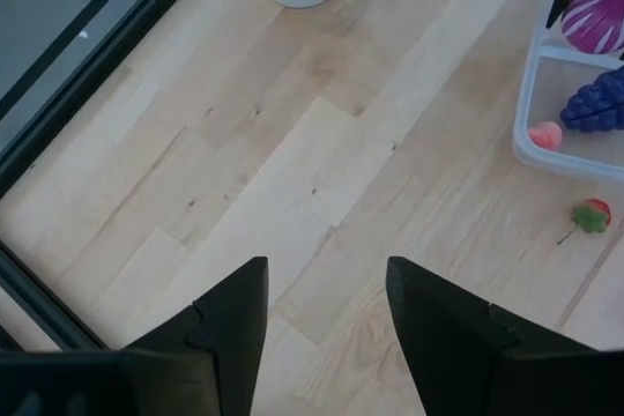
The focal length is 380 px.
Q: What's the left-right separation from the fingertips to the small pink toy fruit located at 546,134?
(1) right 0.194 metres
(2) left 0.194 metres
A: 1
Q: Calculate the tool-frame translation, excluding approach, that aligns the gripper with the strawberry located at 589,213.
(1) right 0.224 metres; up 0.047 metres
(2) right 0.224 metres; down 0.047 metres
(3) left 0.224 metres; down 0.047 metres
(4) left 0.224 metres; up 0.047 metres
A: 2
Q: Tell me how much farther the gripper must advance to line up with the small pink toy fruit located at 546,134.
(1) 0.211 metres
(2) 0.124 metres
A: 1
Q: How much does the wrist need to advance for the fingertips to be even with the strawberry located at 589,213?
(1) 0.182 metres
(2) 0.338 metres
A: 1
